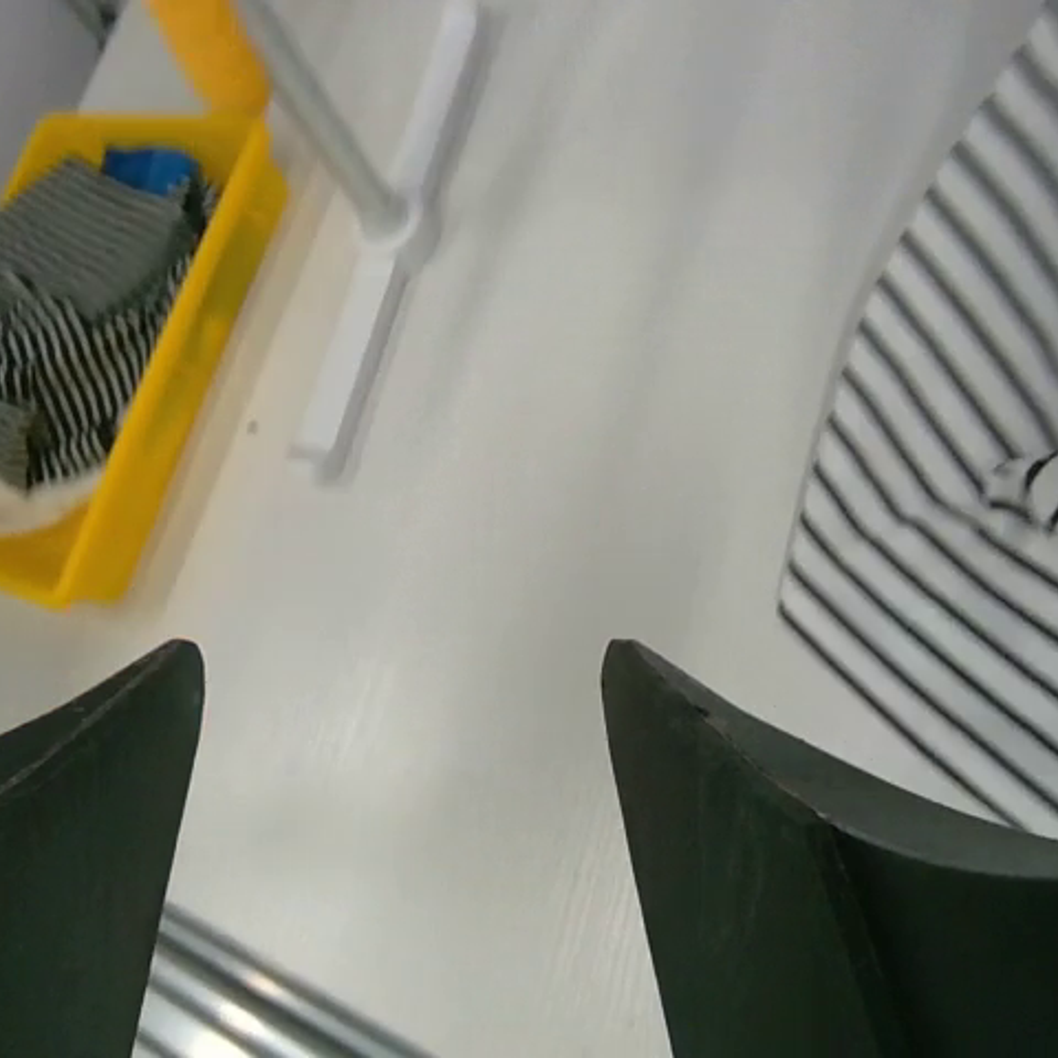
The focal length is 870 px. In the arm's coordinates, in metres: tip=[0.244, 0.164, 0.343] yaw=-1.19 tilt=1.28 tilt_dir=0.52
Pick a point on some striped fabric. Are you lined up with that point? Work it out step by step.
Striped fabric: at (955, 583)
Spot straight below the gripper: (665, 800)
Offset right in the image ≈ 0.145 m
Offset up in the image ≈ 0.094 m
Image right, in the arm's axes = (cos(yaw), sin(yaw)) = (cos(-1.19), sin(-1.19)) = (0.372, -0.928)
Image up, in the arm's axes = (-sin(yaw), cos(yaw)) = (0.928, 0.372)
Move = offset right × image right + offset up × image up = 0.145 × (0.372, -0.928) + 0.094 × (0.928, 0.372) = (0.141, -0.100) m
Target = tip + move = (0.244, 0.164) + (0.141, -0.100) = (0.385, 0.064) m
Distance to move = √(0.141² + (-0.100)²) = 0.173 m
Lined up (within 0.02 m)? 0.173 ≥ 0.02, so no
